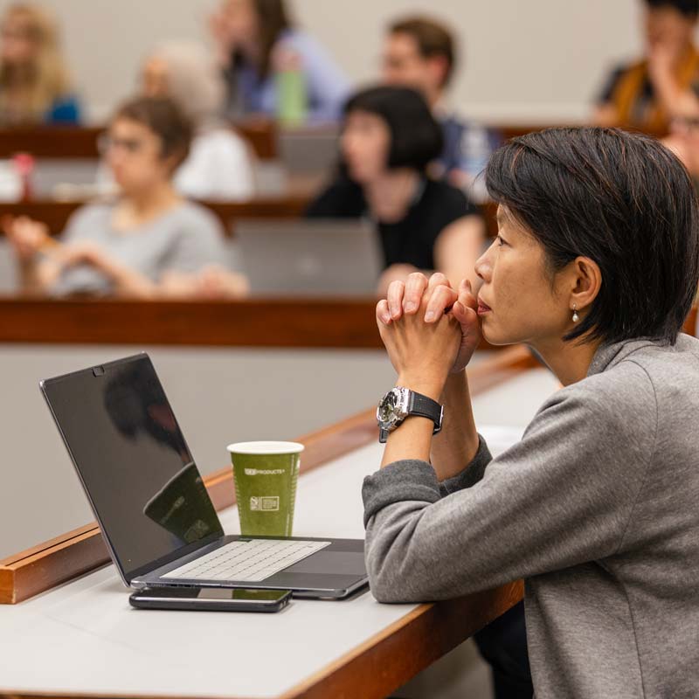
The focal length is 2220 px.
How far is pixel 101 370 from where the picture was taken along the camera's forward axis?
7.02 ft

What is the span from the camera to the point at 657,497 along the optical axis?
187 cm

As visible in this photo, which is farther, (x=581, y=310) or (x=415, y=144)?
(x=415, y=144)

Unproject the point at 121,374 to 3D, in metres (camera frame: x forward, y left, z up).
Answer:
(2.20, 0.23, -0.02)

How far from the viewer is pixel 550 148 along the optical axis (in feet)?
6.63

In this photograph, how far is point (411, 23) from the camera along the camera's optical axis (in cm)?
762

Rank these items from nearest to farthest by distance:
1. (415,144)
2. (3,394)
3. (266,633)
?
(266,633), (3,394), (415,144)

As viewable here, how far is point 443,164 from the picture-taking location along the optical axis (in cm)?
758

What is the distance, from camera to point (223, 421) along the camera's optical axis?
400 cm

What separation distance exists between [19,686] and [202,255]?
453 centimetres

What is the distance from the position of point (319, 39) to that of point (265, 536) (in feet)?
35.8

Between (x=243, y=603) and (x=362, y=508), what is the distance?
0.57m

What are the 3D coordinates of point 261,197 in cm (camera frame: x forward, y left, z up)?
(741, 29, 51)

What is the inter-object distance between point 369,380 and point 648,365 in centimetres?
266

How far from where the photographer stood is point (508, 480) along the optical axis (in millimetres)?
1845

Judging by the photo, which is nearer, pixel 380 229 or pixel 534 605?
pixel 534 605

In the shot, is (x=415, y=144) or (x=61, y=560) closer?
(x=61, y=560)

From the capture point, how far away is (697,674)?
1909 millimetres

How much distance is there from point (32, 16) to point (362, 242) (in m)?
5.71

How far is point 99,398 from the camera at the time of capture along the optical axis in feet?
6.94

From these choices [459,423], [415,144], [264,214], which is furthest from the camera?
[264,214]

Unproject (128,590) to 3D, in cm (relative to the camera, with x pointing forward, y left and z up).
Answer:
(203, 20, -22)

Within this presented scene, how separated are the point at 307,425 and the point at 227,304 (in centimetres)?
55
